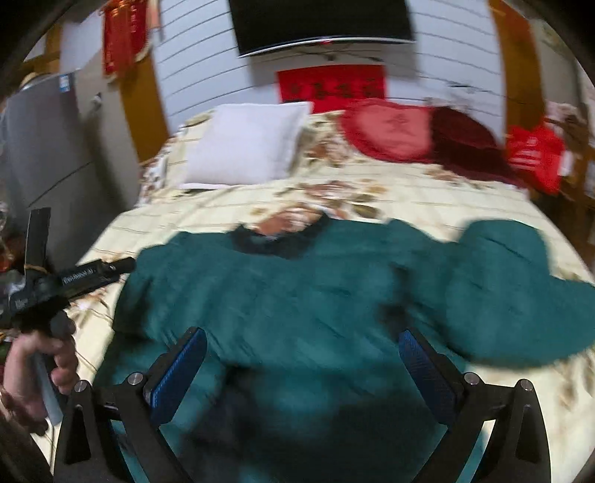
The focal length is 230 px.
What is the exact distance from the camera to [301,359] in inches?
7.38

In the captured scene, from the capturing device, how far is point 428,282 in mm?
222

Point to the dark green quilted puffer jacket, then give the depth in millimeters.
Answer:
[298,294], 226 millimeters

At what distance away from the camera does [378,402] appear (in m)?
0.156

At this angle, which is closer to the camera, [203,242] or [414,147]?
[203,242]

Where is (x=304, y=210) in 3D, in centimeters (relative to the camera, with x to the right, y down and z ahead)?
(1.1, -10.9, 46.6)

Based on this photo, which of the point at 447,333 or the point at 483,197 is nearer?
the point at 447,333

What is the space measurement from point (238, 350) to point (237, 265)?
0.360 feet

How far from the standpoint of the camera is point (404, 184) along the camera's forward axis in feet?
1.694

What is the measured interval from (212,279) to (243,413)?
156 mm

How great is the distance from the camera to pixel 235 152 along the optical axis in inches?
25.95

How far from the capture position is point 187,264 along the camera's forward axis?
11.33 inches

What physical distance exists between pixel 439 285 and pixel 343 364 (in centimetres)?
12.8

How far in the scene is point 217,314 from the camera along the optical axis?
0.219 metres

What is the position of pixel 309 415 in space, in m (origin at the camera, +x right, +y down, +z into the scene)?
(0.008, 0.123, 0.157)

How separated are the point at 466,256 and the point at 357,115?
843 mm

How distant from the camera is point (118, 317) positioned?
0.821 ft

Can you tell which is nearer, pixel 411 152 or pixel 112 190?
pixel 411 152
